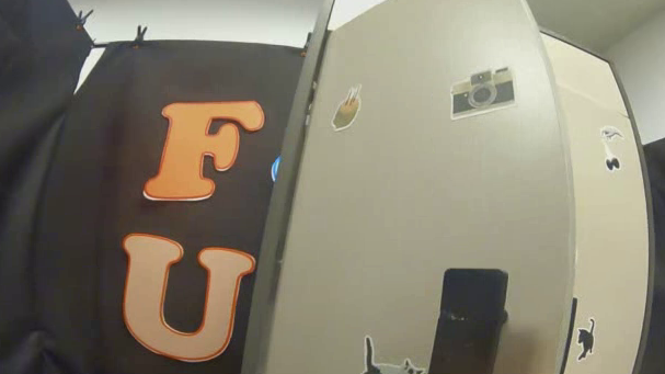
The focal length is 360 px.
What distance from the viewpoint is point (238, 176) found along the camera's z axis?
0.85 m

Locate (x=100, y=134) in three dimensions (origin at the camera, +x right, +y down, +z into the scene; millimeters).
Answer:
(-630, -186, 801)

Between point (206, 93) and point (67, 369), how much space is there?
2.995 feet

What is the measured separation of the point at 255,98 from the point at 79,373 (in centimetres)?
95.1

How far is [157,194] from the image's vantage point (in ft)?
2.60

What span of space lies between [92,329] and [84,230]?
27.8 cm

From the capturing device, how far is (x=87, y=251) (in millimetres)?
692

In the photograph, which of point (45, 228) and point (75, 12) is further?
point (75, 12)

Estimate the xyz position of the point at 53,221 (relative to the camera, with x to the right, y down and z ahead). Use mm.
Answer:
(-675, 66, 648)

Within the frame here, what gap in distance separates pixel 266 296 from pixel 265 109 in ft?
2.36

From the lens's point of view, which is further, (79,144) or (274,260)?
(79,144)

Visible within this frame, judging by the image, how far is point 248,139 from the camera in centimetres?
89.1

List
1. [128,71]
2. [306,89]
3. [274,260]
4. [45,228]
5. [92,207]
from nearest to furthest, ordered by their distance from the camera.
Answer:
1. [274,260]
2. [306,89]
3. [45,228]
4. [92,207]
5. [128,71]

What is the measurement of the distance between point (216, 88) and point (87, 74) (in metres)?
0.47

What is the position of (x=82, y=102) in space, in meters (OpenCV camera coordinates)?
(-0.709, -0.305, 0.798)

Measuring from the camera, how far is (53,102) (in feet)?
2.27

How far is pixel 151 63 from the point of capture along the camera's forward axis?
0.95 metres

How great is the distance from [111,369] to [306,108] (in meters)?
0.82

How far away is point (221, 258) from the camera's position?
77.3cm

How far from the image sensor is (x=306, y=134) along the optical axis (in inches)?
15.36

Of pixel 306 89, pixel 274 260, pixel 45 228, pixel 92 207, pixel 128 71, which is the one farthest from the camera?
pixel 128 71

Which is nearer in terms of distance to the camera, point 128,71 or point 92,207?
point 92,207

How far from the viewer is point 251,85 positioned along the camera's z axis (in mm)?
955
